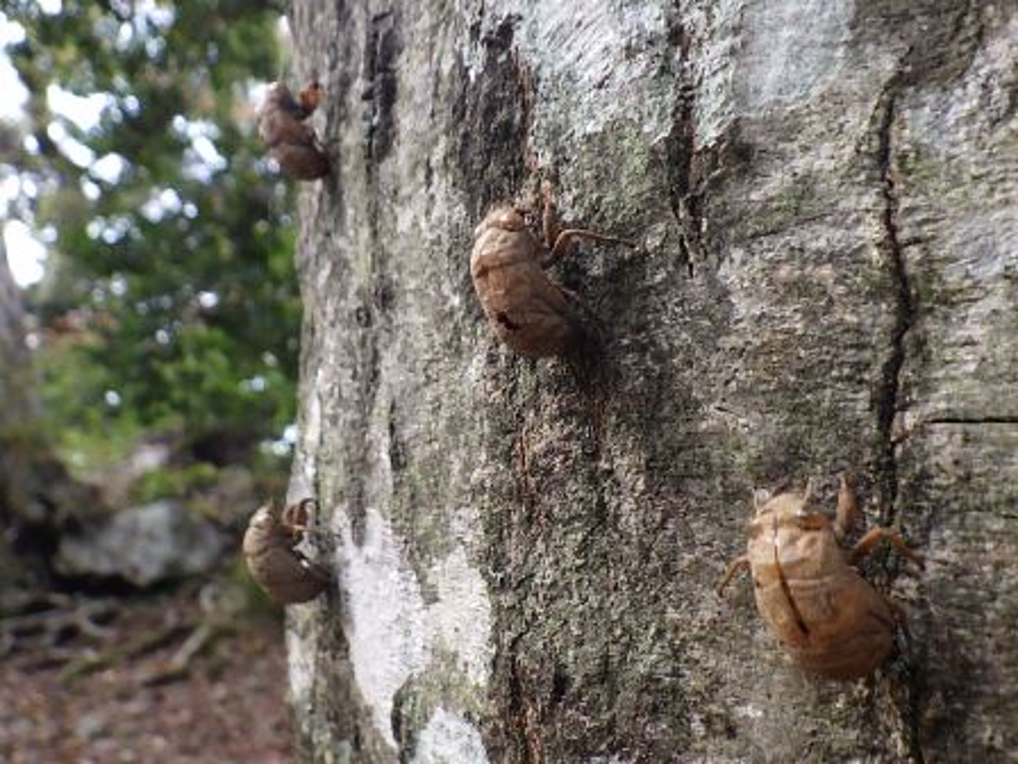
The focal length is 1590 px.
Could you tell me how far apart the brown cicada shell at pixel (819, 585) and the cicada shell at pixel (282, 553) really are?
Straight line: 15.8 cm.
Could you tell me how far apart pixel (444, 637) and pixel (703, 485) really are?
Straight line: 7.4 cm.
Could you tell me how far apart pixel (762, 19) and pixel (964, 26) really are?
Straight line: 3.3 cm.
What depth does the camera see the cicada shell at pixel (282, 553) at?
36.4 cm, roughly.
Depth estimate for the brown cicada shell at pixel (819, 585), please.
That's 24.1 cm.
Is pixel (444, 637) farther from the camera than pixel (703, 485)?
yes
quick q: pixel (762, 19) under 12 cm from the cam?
no
